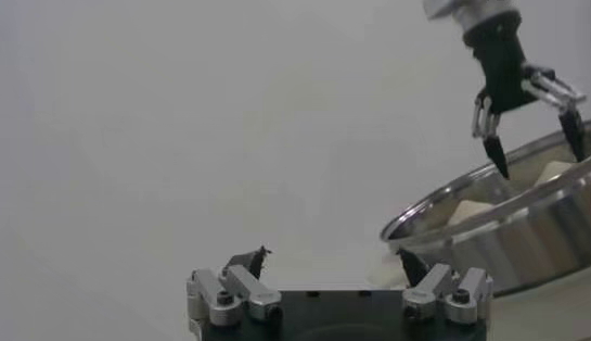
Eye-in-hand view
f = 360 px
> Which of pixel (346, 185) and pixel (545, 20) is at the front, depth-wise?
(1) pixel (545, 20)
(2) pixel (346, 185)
(2) pixel (346, 185)
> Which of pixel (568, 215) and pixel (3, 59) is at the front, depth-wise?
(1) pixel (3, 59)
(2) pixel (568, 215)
(2) pixel (568, 215)
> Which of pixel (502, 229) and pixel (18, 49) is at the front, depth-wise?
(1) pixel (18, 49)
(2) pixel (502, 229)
(2) pixel (502, 229)
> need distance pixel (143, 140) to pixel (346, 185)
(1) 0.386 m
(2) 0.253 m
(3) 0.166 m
(1) 0.386 m
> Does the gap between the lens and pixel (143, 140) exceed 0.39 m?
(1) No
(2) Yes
(2) Yes
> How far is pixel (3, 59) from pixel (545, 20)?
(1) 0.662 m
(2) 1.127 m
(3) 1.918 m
(2) 1.127 m
